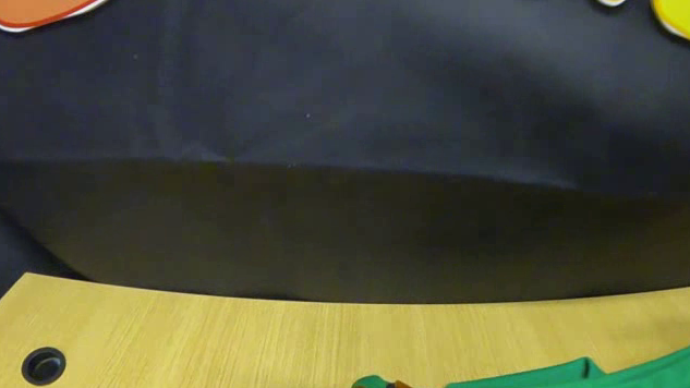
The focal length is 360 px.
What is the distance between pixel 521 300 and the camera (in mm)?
313

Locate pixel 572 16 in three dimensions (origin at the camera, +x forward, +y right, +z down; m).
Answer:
(0.187, 0.156, -0.159)

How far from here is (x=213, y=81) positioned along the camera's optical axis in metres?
0.232

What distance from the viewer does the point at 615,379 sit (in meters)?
0.168

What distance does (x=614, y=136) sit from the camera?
224 millimetres

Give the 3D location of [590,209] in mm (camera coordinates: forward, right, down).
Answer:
(257, 218, 9)

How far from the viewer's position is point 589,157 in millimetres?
236

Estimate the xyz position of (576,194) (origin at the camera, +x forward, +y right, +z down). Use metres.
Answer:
(0.252, 0.196, -0.005)

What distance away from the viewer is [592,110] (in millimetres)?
218

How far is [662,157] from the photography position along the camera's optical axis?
22.2 cm

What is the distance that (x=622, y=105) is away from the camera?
21.1cm

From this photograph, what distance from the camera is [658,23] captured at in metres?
0.170
